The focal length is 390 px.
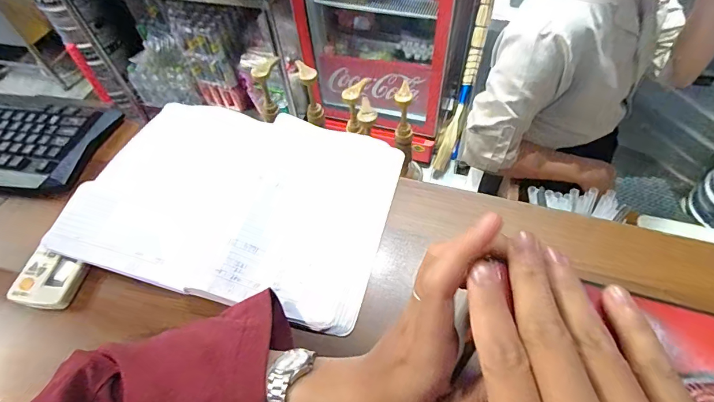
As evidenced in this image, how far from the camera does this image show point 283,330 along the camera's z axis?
0.350 metres

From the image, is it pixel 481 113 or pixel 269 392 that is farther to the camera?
pixel 481 113

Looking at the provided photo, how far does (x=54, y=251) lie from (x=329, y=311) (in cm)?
30.5

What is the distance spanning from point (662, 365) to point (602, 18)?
0.631 metres

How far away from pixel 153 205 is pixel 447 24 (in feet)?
4.117

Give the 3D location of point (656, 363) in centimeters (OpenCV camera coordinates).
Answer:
(10.8, 5.9, 13.7)

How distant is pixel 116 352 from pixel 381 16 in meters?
1.689

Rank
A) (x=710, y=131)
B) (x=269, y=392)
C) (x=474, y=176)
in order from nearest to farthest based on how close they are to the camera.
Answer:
(x=269, y=392) < (x=474, y=176) < (x=710, y=131)

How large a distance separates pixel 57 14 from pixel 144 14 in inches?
14.22

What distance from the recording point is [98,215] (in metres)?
0.444

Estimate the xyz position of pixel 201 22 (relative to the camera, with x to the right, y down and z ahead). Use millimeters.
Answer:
(-683, -781, 1729)

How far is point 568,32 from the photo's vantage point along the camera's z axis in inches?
22.46

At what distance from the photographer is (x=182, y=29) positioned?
175.1 cm

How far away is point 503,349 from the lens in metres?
0.143

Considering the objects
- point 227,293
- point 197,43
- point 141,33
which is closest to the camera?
point 227,293

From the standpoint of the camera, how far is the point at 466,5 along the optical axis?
1.688 m

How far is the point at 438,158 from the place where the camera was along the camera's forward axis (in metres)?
1.920

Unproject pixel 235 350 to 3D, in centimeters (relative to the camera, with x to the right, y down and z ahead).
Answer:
(-8.4, 10.4, 26.6)

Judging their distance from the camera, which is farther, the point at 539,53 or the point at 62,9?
the point at 62,9

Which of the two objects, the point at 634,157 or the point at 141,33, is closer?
the point at 634,157

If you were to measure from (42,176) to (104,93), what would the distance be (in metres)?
2.010

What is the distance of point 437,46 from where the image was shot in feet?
4.826

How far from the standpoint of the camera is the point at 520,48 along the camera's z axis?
0.598m
